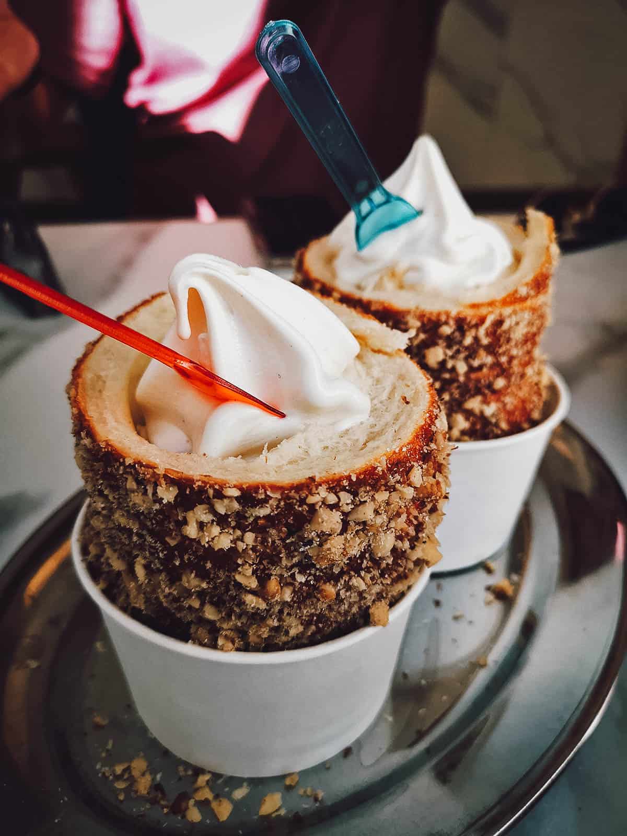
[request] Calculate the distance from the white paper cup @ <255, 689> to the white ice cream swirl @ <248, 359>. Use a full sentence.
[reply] The segment joining the white paper cup @ <255, 689> and the white ice cream swirl @ <248, 359> has a length of 0.083 metres.
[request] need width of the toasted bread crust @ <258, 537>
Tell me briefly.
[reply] For the toasted bread crust @ <258, 537>, the width is 0.085 metres.
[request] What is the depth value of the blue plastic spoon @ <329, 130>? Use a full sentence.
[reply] The distance from the camera to the blue plastic spoon @ <329, 130> is 0.303 metres.
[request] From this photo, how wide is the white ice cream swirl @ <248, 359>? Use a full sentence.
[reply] The breadth of the white ice cream swirl @ <248, 359> is about 0.051 metres.
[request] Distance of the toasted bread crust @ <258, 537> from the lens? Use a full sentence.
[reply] The scene depth at the toasted bread crust @ <258, 537> is 0.249 metres.
